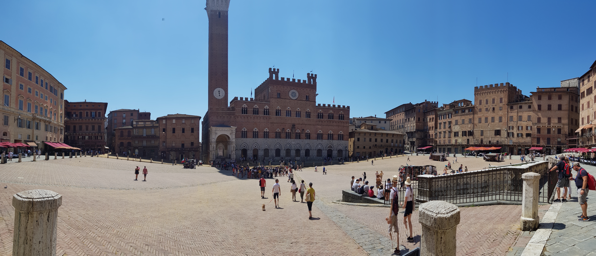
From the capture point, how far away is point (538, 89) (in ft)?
178

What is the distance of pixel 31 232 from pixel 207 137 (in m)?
57.5

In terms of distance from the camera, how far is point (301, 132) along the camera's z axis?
202ft

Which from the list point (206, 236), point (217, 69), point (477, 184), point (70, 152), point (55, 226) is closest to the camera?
point (55, 226)

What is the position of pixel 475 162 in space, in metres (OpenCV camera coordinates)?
(23.95, 4.67, 40.81)

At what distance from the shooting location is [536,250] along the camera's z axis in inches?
232

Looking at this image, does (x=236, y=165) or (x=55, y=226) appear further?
(x=236, y=165)

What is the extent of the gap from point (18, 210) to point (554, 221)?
10648 mm

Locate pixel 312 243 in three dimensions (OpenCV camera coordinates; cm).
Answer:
(40, 327, 855)

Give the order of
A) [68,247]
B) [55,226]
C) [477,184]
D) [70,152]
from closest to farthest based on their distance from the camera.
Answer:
1. [55,226]
2. [68,247]
3. [477,184]
4. [70,152]

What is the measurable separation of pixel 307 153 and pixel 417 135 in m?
30.9

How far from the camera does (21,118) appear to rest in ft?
120

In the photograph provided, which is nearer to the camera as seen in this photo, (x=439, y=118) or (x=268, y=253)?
(x=268, y=253)

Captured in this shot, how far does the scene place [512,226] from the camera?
776 cm

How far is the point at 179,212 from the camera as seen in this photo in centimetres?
1258

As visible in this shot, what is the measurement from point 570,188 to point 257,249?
33.1 ft

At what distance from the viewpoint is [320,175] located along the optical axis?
36188mm

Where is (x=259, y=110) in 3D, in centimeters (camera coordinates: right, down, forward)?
(-751, -330, 5875)

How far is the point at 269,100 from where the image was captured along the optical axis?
2366 inches

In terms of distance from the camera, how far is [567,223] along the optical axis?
716 centimetres

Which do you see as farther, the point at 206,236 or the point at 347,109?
the point at 347,109

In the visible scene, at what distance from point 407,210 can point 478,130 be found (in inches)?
2463

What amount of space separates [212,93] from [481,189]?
50.6 metres
